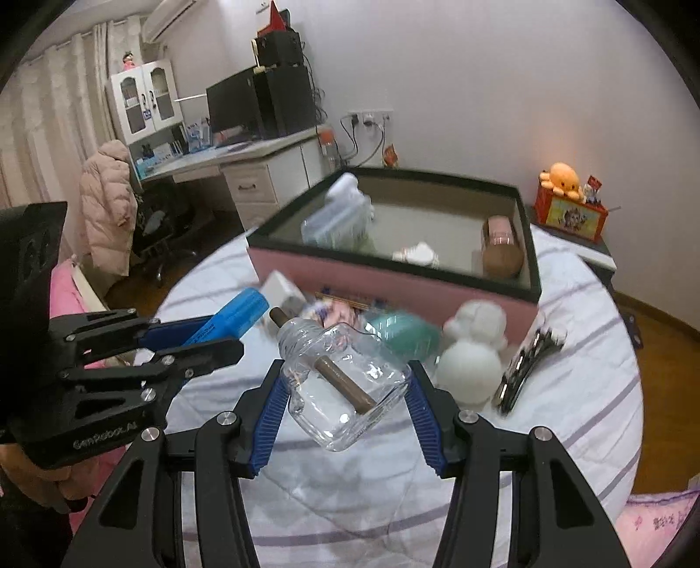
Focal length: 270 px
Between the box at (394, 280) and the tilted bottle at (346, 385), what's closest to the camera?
The tilted bottle
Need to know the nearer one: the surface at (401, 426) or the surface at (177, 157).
The surface at (401, 426)
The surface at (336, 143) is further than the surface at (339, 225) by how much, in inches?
41.4 in
